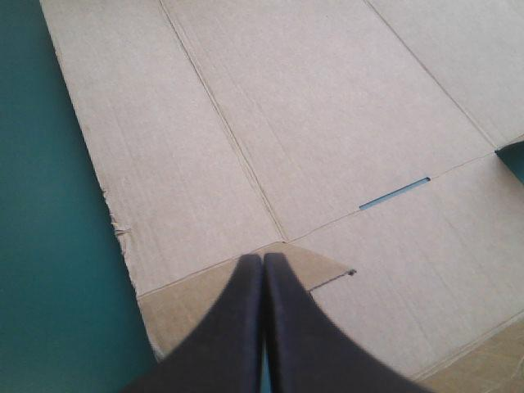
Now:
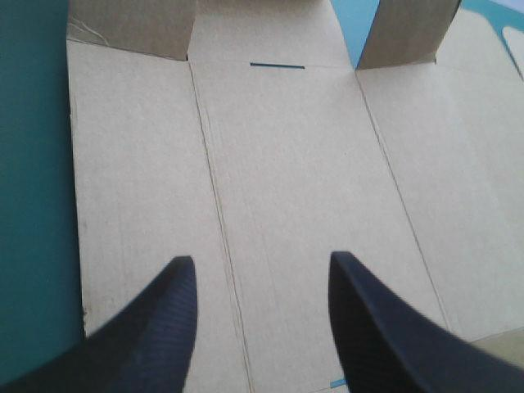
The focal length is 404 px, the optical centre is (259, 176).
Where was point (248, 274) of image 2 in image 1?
[250, 139]
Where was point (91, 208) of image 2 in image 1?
[88, 116]
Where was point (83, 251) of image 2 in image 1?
[89, 149]
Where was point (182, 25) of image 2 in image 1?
out of view
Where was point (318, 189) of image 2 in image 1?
[305, 57]
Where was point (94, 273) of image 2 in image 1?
[103, 164]
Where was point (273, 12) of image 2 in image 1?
out of view
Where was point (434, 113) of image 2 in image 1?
out of view
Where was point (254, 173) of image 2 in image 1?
[236, 59]
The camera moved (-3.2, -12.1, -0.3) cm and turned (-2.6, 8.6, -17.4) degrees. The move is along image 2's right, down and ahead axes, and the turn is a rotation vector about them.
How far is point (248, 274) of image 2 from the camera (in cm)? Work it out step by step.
In image 1: (250, 139)
Lens distortion: small
Corrected for the turn = (250, 139) rotated by (2.6, -8.6, 17.4) degrees = (204, 110)
Parallax in y = 110 - 274 = -164 px
Pixels from centre = 110 - 176 = -66 px
Depth = (focal length · move down - pixels from centre · move ahead) / parallax = (404 · (-12.1) - (-66) · (-0.3)) / (-164) = (-4888.4 - 19.8) / (-164) = -4908.2 / (-164) = 29.9 cm
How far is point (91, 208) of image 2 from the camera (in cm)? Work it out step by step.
In image 1: (88, 116)
Lens distortion: small
Corrected for the turn = (88, 116) rotated by (2.6, -8.6, 17.4) degrees = (42, 30)
Parallax in y = 30 - 208 = -178 px
Pixels from centre = 30 - 176 = -146 px
Depth = (focal length · move down - pixels from centre · move ahead) / parallax = (404 · (-12.1) - (-146) · (-0.3)) / (-178) = (-4888.4 - 43.8) / (-178) = -4932.2 / (-178) = 27.7 cm
